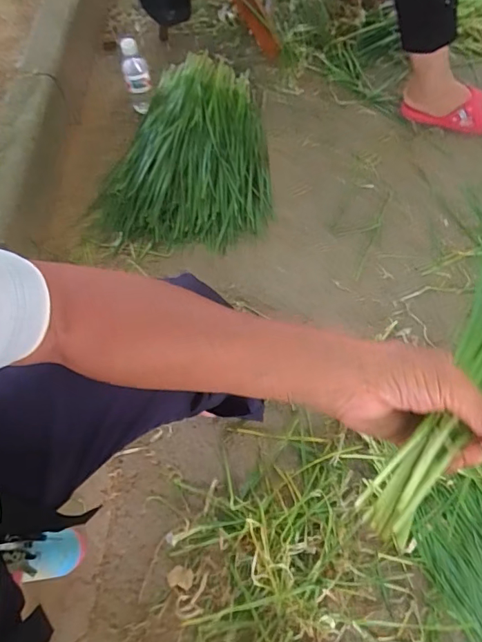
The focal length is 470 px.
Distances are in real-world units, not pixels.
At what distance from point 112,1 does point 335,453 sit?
49.57 inches

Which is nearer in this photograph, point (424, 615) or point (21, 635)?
point (21, 635)

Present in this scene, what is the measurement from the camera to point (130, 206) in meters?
1.025

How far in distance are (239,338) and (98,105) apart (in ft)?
3.550

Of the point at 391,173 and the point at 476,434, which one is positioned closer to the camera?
the point at 476,434

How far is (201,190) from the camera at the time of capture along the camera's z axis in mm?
1002

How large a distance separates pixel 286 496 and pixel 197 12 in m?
1.216

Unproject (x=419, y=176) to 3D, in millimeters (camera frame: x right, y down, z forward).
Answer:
(400, -324, 1056)

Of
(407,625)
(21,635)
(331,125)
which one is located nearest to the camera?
(21,635)

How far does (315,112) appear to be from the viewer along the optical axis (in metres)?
1.151

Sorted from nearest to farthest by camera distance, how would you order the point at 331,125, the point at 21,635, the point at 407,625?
the point at 21,635, the point at 407,625, the point at 331,125

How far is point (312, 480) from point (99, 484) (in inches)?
14.50

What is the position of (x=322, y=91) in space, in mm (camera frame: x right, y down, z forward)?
(202, -572, 1174)

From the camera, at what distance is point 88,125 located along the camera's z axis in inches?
46.29

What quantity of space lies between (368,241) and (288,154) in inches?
11.36

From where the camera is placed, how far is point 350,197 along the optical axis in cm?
105.3

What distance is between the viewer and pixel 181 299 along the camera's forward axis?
1.175ft

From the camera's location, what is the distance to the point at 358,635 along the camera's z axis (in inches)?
28.31

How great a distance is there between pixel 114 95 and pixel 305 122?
481 millimetres

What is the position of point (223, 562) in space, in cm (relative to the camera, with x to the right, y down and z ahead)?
(-2.9, 39.1, 76.2)

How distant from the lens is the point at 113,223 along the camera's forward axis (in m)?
1.031

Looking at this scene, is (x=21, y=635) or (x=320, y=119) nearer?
(x=21, y=635)

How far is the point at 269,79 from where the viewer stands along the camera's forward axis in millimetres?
1212
